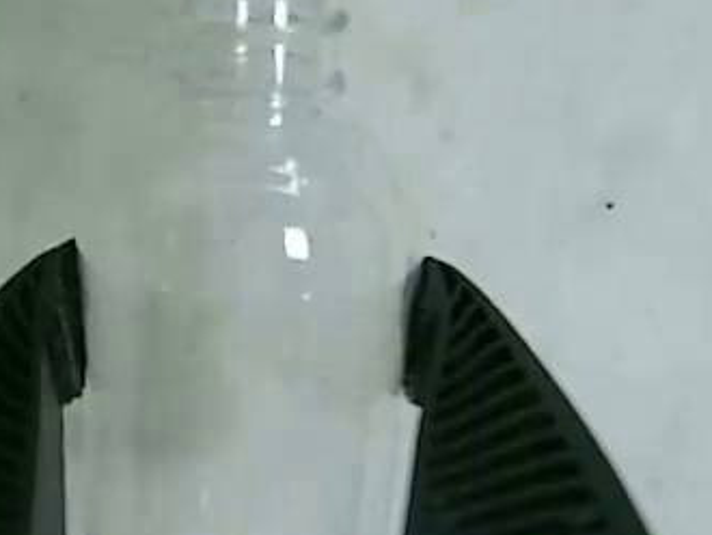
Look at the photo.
(1) Estimate how far from the lens point column 590, row 39 is.
Solution: 16.9 centimeters
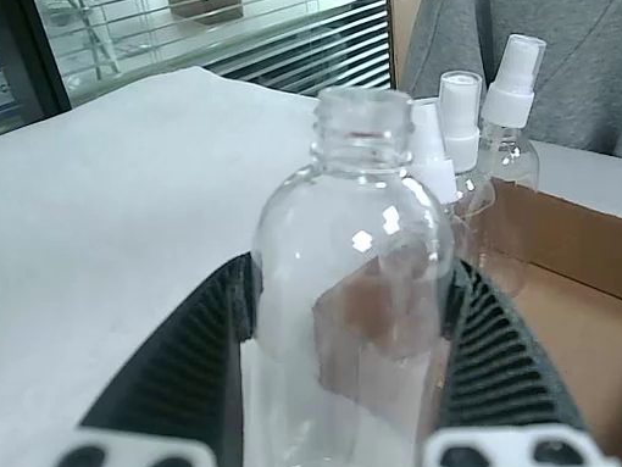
(2) Estimate how far from the lens the upright bottle at pixel column 354, row 321 is.
Solution: 12.3 centimeters
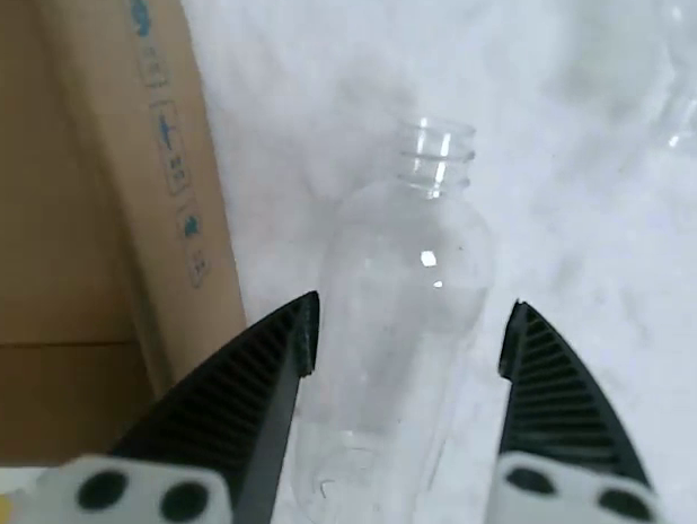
(3) Estimate how far from the lens point column 687, row 247 is.
Solution: 14.1 centimeters
